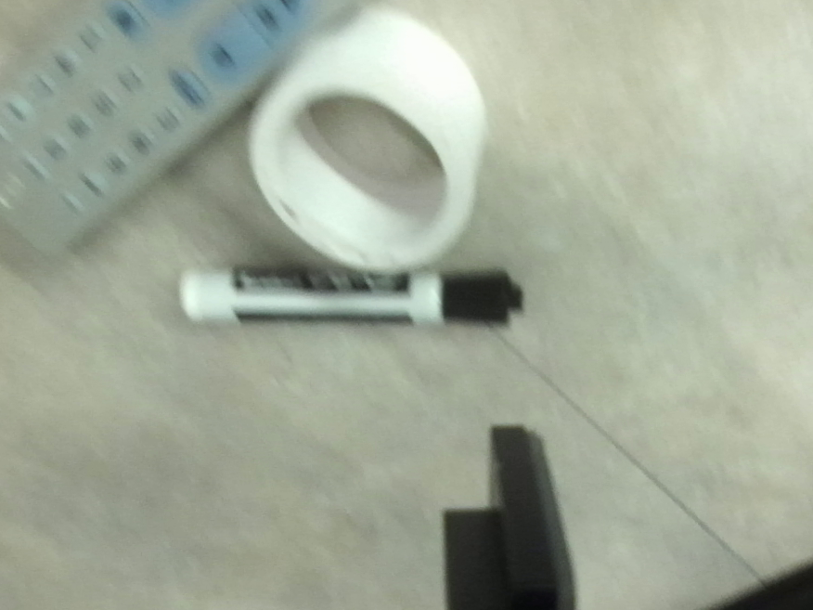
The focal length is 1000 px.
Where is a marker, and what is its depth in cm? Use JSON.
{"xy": [351, 297], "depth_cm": 34.9}
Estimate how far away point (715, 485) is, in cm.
41.3
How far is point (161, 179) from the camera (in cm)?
34.5
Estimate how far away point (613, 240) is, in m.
0.340
